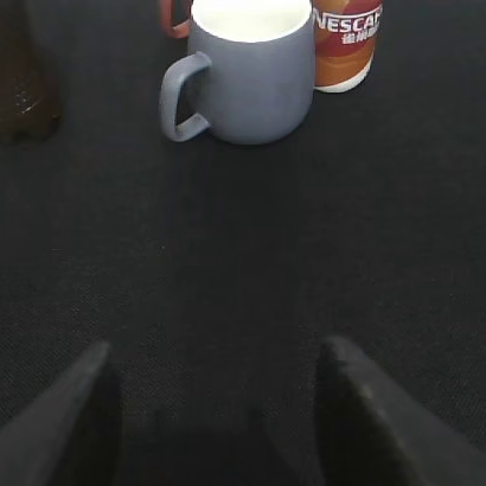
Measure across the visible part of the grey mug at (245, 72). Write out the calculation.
Actual span ~ 9.4 cm
Opposite edges: (166, 72), (313, 72)
Apparent span = 313 - 166 = 147 px
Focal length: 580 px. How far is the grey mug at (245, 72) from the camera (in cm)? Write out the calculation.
Distance from the camera = focal length * actual span / apparent span = 580 * 9.4 / 147 = 37.1 cm
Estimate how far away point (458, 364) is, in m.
0.289
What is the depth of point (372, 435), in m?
0.085
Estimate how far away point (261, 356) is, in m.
0.295
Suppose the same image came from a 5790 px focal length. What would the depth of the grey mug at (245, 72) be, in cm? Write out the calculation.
Distance from the camera = focal length * actual span / apparent span = 5790 * 9.4 / 147 = 370.2 cm
